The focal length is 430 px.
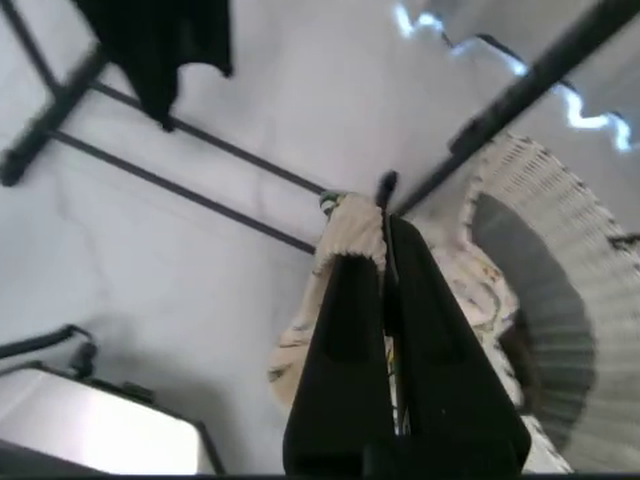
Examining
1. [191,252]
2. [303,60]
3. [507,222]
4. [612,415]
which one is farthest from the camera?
[303,60]

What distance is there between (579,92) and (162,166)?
1.250 metres

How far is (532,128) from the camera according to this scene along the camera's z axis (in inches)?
49.42

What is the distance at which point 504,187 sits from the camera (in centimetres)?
74.1

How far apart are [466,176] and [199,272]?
1.875 ft

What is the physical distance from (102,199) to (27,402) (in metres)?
0.458

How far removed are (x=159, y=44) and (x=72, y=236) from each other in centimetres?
53.0

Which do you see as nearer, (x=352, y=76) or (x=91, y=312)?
(x=91, y=312)

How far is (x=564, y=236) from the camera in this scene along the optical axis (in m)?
0.721

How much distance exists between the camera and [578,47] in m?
0.382

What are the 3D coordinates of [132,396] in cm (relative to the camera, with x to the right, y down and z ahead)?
(-25.8, 21.7, 60.8)

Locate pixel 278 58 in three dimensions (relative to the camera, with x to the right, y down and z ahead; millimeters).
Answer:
(-106, -467, 1115)

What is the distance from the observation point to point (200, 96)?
103.3cm

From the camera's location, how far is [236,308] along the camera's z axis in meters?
0.913

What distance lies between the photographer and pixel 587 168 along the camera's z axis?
1266mm

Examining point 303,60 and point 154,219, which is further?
point 303,60

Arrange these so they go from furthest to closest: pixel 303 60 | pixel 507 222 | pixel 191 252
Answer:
pixel 303 60
pixel 191 252
pixel 507 222

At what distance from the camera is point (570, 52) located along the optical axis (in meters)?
0.390

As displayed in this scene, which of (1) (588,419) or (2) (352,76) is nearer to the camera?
(1) (588,419)

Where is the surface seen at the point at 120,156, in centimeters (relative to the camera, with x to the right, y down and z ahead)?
(-42.7, -17.9, 94.9)

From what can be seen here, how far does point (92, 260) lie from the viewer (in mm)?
875

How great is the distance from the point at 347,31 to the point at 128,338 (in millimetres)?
948

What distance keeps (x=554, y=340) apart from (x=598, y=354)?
9.6 centimetres
